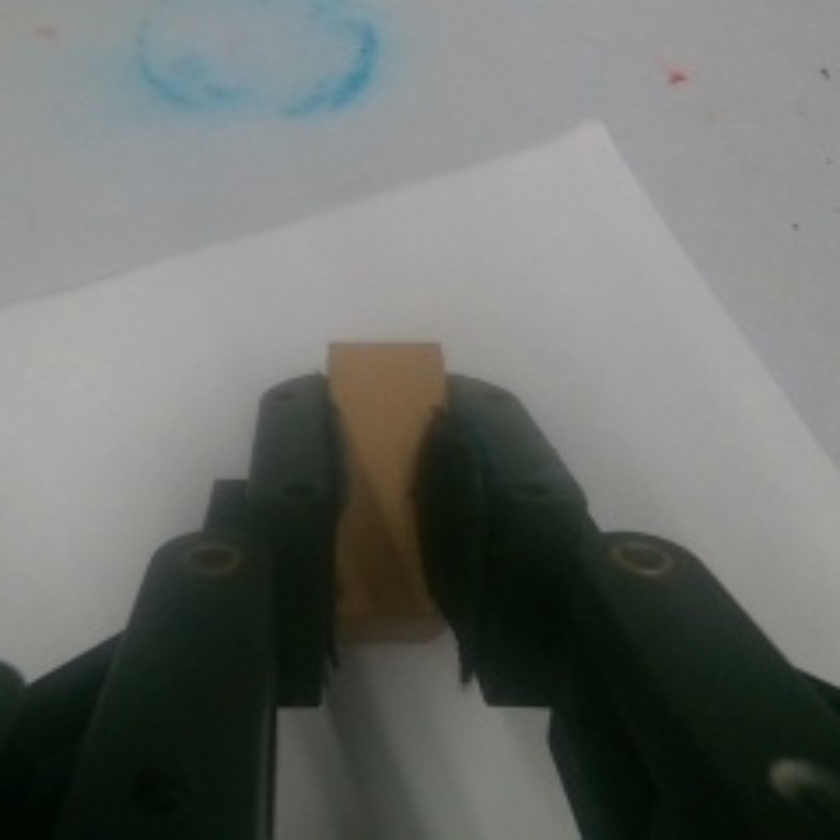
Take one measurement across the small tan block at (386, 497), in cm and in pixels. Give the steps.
Actual size ≈ 3.8 cm
Edges: (386, 344), (386, 638)
Size in pixels = 638 − 344 = 294 px
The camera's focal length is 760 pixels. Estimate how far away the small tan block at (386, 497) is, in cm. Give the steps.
Distance = focal length × actual size / size in pixels = 760 × 3.8 / 294 = 9.8 cm
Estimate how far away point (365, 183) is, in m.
0.140
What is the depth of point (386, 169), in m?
0.141
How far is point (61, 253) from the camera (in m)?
0.132
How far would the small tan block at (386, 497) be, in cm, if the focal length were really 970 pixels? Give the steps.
Distance = focal length × actual size / size in pixels = 970 × 3.8 / 294 = 12.5 cm
